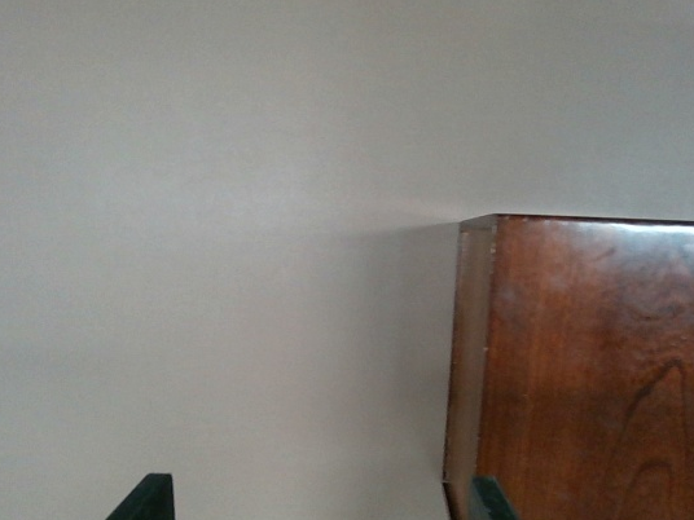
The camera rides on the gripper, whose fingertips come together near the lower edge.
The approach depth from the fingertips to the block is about 25.9 cm.
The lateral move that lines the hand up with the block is 22.4 cm to the right.
